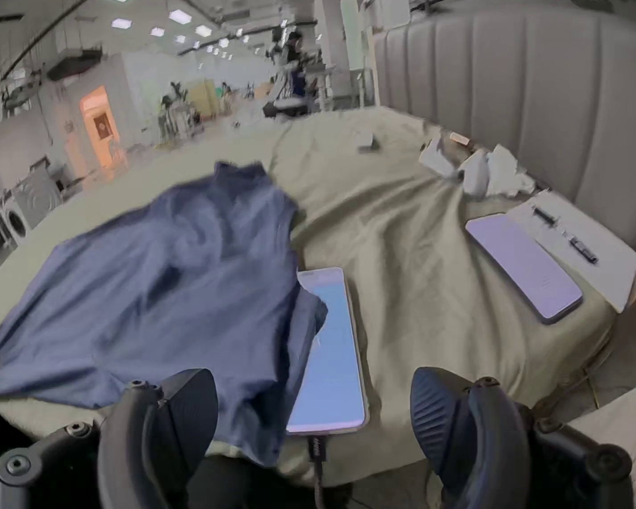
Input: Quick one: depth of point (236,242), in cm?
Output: ~32.0 cm
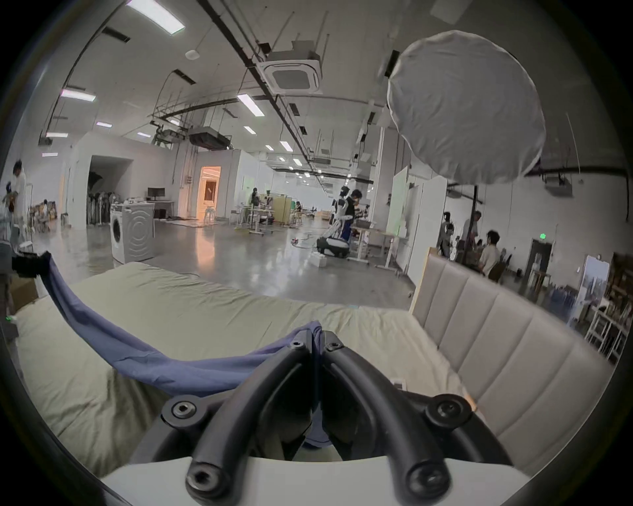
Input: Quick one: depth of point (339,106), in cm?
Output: ~540.4 cm
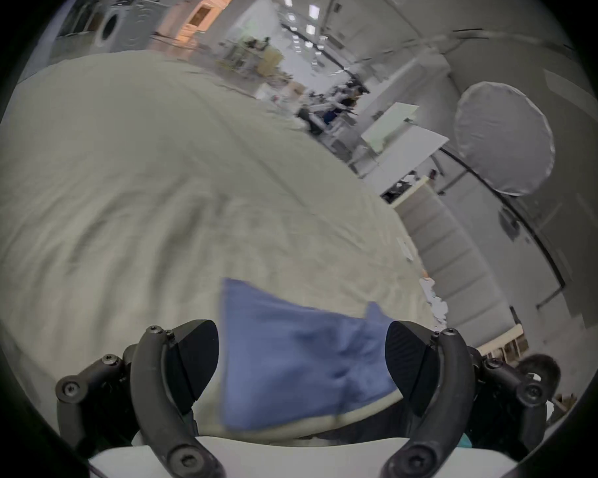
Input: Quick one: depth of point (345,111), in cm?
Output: ~332.5 cm
